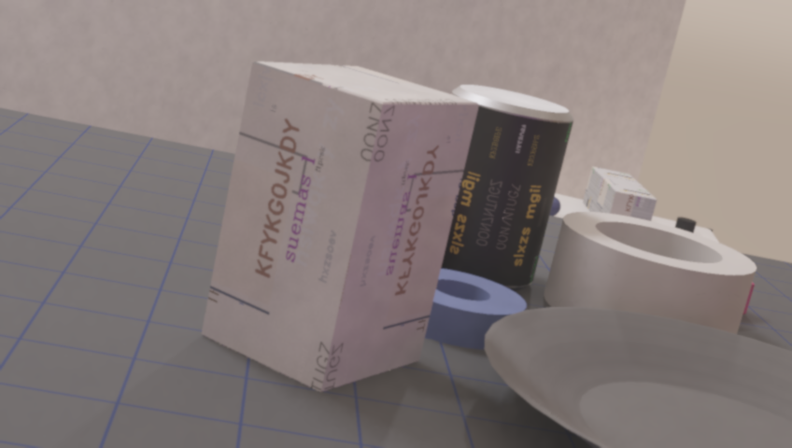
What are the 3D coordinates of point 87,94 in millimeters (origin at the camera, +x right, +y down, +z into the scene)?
(-1065, -446, 4208)

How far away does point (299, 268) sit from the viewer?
1.676 feet

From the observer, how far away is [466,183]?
703 millimetres

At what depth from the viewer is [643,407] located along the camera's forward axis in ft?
1.86

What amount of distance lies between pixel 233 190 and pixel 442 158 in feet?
0.30

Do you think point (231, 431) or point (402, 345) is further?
point (402, 345)

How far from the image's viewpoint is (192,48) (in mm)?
4409

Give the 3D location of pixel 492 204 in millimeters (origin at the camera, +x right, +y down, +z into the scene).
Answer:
(56, -11, 701)

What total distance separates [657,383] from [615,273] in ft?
0.28

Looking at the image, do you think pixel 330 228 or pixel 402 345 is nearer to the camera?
pixel 330 228

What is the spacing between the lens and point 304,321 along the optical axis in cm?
51.2

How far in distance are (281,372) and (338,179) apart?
8.9 cm

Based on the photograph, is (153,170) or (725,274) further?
(153,170)

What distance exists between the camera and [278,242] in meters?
0.52

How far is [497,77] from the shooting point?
5.42m

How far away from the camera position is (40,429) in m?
0.42

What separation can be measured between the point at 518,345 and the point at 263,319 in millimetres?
123
